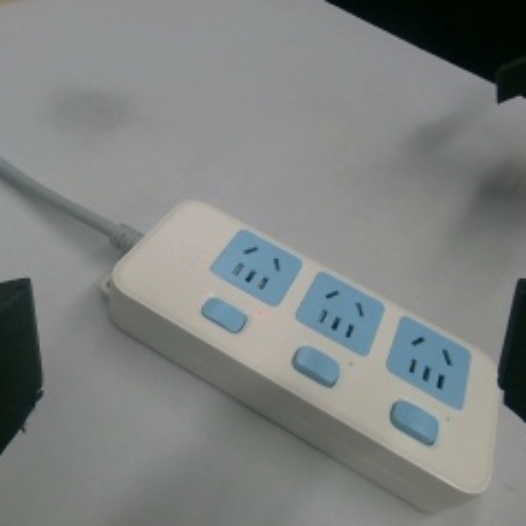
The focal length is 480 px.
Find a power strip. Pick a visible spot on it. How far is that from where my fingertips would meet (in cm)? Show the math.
Where the fingertips would meet: at (269, 290), depth ≈ 11.2 cm
Power strip: at (371, 384), depth ≈ 18.3 cm
Forward = object depth - fingertip depth = 18.3 - 11.2 = 7.1 cm
Right of the fingertips ≈ 4.7 cm
Down from the fingertips ≈ 4.1 cm
Total distance = sqrt(forward^2 + right^2 + down^2) = sqrt(7.1^2 + 4.7^2 + 4.1^2) = 9.5 cm
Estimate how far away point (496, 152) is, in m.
0.400
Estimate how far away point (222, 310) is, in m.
0.193
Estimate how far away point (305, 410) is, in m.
0.178
